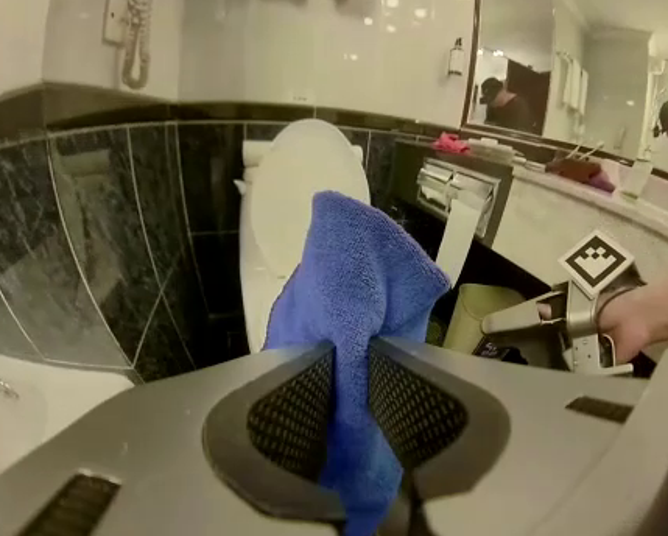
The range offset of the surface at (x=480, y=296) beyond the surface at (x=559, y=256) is 17.8 inches.
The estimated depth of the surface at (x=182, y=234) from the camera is 28.7 inches.
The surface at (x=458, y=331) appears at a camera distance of 32.1 inches.
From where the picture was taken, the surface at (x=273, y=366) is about 3.3 inches away.
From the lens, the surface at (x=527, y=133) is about 29.2 inches away.
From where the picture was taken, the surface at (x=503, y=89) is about 28.0 inches away.
